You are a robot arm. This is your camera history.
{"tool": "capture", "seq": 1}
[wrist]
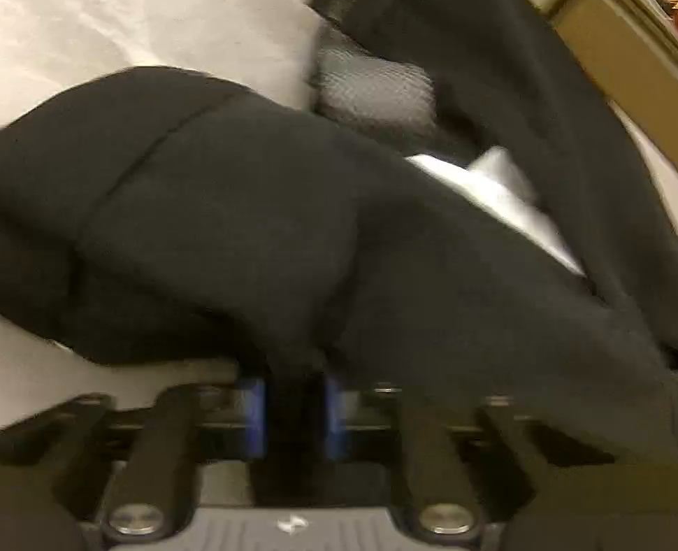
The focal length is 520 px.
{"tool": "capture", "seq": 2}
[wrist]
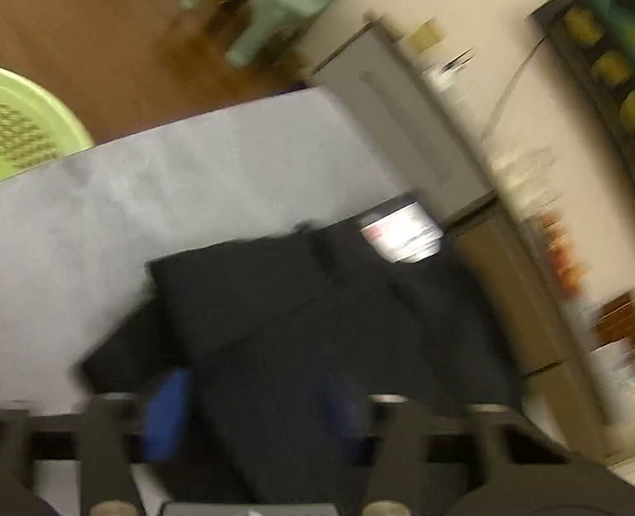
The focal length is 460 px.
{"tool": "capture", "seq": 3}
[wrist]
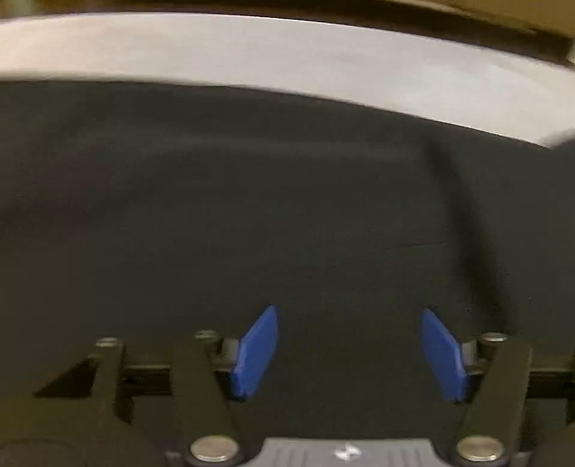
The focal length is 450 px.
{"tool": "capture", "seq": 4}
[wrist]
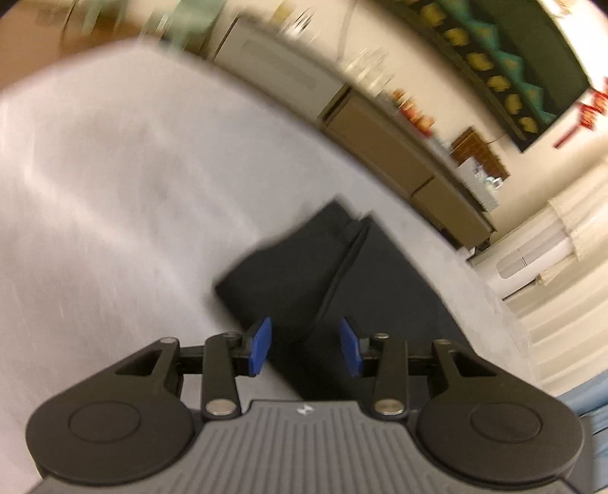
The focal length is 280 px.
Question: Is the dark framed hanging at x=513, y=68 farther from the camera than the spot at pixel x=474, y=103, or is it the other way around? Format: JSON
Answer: {"estimate": "spot at pixel x=474, y=103"}

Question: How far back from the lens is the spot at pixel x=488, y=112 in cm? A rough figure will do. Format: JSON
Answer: {"estimate_cm": 130}

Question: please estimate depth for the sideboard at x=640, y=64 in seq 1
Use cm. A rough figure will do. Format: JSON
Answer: {"estimate_cm": 112}

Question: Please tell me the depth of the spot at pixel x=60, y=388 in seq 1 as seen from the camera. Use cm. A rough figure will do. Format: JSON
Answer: {"estimate_cm": 15}

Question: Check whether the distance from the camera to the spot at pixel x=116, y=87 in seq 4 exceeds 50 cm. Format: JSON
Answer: {"estimate": false}

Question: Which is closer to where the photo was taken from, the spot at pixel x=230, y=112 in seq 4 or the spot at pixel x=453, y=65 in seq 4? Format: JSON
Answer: {"estimate": "spot at pixel x=230, y=112 in seq 4"}

